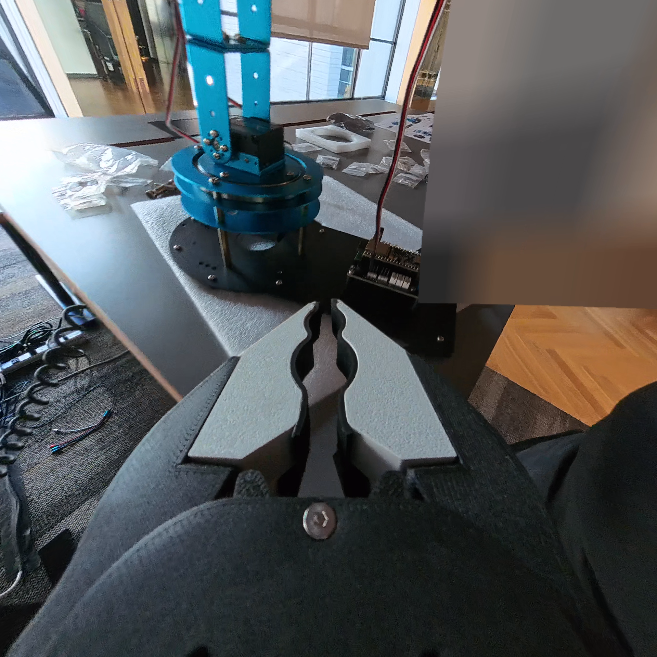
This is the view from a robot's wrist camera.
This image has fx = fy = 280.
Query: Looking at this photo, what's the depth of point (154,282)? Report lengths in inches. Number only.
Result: 9.2
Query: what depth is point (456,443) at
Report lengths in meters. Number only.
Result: 0.067
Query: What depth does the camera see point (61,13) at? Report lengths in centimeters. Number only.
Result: 205.0
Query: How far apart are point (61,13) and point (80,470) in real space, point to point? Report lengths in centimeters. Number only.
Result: 322.6
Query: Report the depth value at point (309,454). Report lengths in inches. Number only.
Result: 6.2
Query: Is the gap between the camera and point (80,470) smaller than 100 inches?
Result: yes
